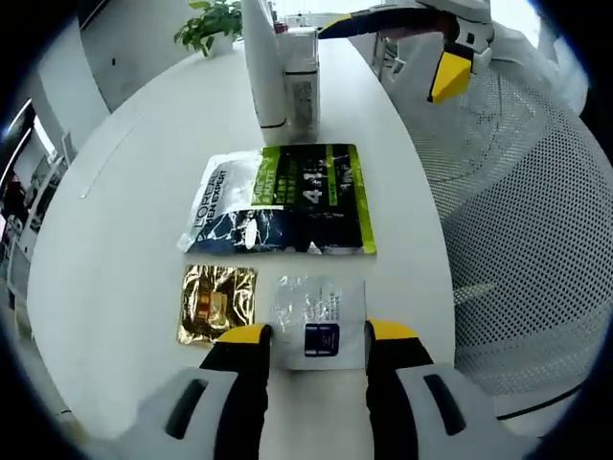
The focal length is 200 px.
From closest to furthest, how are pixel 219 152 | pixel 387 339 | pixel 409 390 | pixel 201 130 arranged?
1. pixel 409 390
2. pixel 387 339
3. pixel 219 152
4. pixel 201 130

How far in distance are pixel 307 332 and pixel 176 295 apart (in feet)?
0.354

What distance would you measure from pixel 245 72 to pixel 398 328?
1.838 ft

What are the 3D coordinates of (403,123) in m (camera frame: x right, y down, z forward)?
(0.135, -0.156, 0.243)

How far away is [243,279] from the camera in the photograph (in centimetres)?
13.9

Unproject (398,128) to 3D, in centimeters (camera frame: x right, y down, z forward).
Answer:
(11.5, -13.2, 22.3)

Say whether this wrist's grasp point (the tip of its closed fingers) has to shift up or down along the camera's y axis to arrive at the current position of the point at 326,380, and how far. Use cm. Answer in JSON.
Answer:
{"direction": "down", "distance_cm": 4.7}

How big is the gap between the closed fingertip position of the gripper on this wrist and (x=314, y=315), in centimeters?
0.8

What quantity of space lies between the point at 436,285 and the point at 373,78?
409 mm

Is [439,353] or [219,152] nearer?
[439,353]

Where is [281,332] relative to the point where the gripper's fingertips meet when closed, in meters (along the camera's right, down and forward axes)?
(-0.017, 0.017, -0.003)

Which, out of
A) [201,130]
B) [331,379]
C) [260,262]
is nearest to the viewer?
[331,379]

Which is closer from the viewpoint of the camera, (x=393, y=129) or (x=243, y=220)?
(x=243, y=220)

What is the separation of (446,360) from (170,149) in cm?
39.2

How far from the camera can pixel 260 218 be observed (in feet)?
0.520

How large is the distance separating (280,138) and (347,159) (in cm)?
7.0

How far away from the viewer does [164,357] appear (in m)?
0.106

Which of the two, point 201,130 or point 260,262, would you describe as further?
point 201,130

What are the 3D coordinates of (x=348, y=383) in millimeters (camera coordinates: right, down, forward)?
(24, 100, 103)

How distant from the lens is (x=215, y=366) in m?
0.060

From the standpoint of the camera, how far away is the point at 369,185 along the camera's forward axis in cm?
17.7

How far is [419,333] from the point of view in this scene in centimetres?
11.6

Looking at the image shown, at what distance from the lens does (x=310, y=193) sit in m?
0.170

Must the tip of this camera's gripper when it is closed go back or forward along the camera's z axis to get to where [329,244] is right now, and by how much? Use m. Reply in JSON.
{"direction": "forward", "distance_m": 0.024}

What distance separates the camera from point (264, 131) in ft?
0.589

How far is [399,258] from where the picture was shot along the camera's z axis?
0.144m

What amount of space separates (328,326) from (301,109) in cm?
18.2
